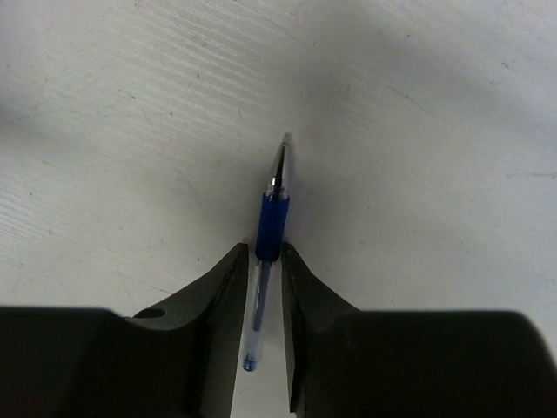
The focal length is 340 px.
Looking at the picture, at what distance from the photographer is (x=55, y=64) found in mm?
116

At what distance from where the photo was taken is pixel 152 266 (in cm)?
16.4

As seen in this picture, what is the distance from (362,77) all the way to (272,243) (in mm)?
70

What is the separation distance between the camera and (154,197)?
0.465 ft

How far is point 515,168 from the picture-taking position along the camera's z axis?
0.119 meters

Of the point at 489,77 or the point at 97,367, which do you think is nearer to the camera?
the point at 97,367

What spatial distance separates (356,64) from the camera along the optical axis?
0.348ft

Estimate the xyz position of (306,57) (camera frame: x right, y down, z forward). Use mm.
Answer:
(9, -49, 107)

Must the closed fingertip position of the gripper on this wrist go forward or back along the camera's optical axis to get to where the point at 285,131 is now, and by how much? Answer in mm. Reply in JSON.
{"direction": "back", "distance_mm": 29}

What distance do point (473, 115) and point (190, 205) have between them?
0.357ft

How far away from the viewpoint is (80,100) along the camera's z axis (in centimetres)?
12.2

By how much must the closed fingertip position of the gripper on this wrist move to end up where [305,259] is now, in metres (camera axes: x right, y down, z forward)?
(0.018, 0.003, 0.001)

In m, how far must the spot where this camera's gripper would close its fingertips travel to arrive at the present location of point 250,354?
0.077

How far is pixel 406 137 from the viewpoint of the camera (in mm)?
117

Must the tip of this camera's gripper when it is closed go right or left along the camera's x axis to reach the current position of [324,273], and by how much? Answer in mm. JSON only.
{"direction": "right", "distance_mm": 27}

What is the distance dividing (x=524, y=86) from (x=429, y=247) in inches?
2.60

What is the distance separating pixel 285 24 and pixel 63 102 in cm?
8.5

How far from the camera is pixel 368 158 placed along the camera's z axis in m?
0.122

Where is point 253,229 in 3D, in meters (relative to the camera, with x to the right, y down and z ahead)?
(-0.011, 0.006, 0.145)

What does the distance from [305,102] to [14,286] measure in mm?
185

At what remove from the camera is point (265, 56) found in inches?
4.23

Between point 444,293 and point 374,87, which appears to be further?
point 444,293

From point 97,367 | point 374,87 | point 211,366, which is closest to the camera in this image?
point 97,367

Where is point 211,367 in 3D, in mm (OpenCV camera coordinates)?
(-17, 38, 85)

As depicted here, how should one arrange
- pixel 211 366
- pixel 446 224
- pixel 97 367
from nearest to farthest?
pixel 97 367 < pixel 211 366 < pixel 446 224

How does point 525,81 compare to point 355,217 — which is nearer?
point 525,81

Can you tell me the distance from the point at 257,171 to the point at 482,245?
0.096 metres
